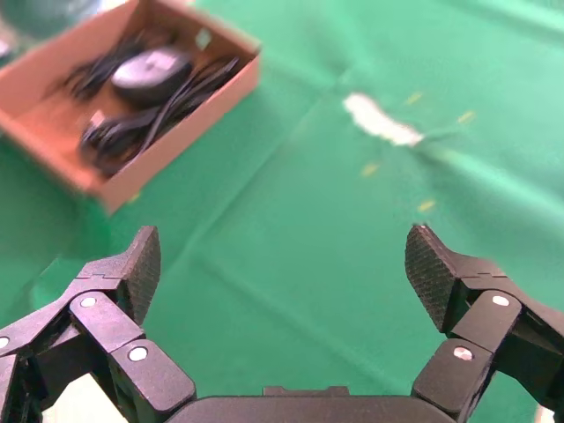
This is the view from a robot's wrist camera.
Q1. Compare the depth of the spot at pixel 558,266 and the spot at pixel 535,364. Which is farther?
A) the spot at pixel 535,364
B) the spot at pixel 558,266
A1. B) the spot at pixel 558,266

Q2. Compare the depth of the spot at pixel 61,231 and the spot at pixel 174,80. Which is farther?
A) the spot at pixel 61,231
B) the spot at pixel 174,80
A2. B) the spot at pixel 174,80

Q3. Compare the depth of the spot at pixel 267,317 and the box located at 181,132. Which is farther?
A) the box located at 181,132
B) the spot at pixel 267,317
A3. A) the box located at 181,132

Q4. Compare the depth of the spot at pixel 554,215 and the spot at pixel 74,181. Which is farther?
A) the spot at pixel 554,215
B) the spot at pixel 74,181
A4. A) the spot at pixel 554,215

